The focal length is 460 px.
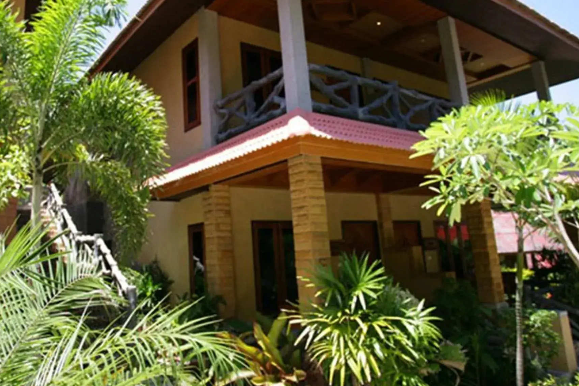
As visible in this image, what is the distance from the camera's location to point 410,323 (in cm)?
593

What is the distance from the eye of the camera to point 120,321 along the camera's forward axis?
7.19 metres

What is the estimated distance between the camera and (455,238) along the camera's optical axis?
1535 cm

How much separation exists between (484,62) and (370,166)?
804cm

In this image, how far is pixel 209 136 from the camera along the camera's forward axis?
9130 mm

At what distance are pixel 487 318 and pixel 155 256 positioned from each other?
24.5ft

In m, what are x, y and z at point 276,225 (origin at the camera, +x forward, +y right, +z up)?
(10.09, -0.33, -0.67)

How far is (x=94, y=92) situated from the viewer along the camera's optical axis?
230 inches

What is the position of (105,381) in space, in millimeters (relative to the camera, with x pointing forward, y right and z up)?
(3109, -1270, -1291)

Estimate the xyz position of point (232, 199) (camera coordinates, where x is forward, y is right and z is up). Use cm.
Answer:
(945, -122, -12)

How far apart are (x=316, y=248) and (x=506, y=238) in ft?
47.7

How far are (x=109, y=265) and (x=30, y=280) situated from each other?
12.8 ft

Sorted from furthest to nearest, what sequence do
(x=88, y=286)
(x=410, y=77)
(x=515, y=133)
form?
(x=410, y=77), (x=515, y=133), (x=88, y=286)

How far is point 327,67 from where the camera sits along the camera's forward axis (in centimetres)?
760

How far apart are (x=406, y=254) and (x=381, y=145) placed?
664 cm

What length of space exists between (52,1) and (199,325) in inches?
194

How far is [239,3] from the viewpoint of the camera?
9.13 meters

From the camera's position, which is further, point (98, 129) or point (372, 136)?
point (372, 136)

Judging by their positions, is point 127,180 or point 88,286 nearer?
point 88,286

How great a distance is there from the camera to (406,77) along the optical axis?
46.9 ft

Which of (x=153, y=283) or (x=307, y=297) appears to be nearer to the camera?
(x=307, y=297)

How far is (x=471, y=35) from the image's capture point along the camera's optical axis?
11.8 m

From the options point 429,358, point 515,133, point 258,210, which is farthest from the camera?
point 258,210
